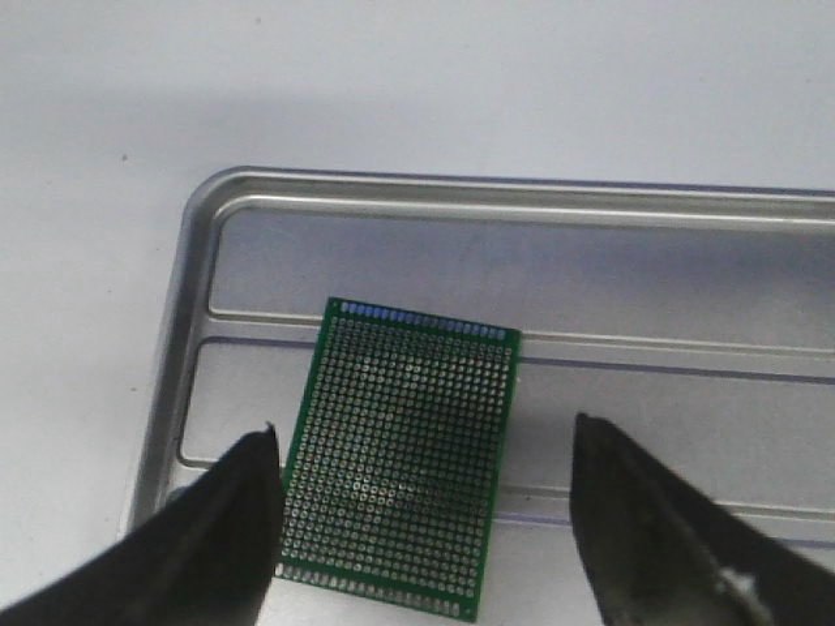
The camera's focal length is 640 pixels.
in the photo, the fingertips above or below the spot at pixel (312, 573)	above
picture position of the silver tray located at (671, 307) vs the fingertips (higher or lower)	higher
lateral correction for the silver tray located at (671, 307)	right
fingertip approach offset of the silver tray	8.4 cm
